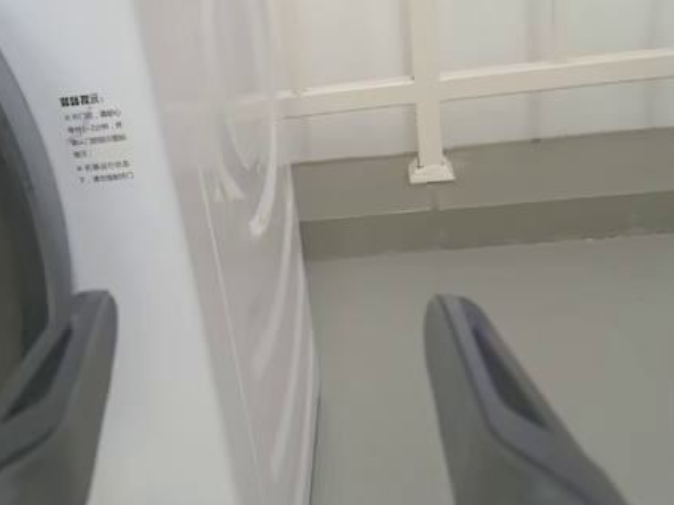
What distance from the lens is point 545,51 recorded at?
135.5 centimetres

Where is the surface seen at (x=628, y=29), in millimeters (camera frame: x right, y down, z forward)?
(472, -366, 1333)

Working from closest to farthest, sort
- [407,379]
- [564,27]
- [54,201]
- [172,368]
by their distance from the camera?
1. [54,201]
2. [172,368]
3. [407,379]
4. [564,27]

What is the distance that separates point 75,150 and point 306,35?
1.025 m

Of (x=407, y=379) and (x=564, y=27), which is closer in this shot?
(x=407, y=379)

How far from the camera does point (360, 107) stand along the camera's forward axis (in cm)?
135.7

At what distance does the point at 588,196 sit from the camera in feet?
4.086

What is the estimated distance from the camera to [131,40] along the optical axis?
359mm

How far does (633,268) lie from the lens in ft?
3.878

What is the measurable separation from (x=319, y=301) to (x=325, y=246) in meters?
0.141

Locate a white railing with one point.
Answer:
(666, 62)

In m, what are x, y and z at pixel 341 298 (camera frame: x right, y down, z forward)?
(0.003, 0.071, 1.192)

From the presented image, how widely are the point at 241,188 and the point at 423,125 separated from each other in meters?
0.846

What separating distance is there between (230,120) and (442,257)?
0.795 metres

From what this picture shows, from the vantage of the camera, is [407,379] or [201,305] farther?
[407,379]

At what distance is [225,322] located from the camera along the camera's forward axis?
467mm

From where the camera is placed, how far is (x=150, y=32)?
0.372 metres

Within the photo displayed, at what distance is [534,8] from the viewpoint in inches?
52.21
